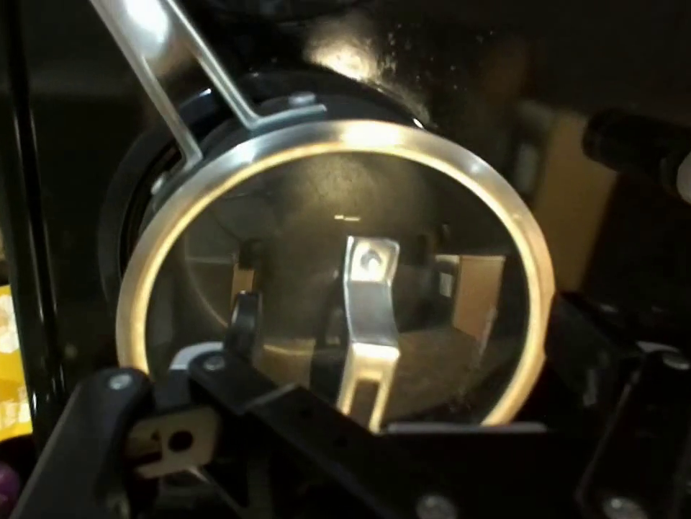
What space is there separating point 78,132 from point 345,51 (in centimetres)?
15.4

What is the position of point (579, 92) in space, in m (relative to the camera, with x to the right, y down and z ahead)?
(0.139, -0.099, 0.326)

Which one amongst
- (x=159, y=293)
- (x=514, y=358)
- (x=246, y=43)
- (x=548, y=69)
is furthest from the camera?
(x=548, y=69)

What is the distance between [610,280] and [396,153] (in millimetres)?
271

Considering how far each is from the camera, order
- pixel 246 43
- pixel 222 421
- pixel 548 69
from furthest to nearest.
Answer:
pixel 548 69 > pixel 246 43 > pixel 222 421

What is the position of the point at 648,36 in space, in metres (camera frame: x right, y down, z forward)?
(0.174, -0.129, 0.319)

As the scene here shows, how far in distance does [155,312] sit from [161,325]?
0.052 ft

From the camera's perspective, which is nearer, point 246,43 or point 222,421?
point 222,421

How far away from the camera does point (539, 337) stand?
0.750ft

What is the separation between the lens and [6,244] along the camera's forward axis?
0.293 metres

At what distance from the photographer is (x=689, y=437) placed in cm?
9.1

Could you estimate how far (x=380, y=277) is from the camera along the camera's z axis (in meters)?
0.193

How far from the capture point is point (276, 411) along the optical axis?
92 mm

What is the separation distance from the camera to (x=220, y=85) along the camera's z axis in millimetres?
187

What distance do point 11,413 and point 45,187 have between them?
184 mm

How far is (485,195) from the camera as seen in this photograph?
0.658 ft

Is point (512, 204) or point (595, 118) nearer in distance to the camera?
point (512, 204)

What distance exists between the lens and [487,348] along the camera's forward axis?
10.14 inches

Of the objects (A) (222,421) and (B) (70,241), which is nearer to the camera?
(A) (222,421)

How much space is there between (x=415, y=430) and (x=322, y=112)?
13.3cm

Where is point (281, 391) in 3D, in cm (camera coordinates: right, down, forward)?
(-1.2, 2.5, 9.9)

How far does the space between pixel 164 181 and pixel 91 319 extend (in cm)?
16.6

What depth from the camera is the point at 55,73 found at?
0.882ft
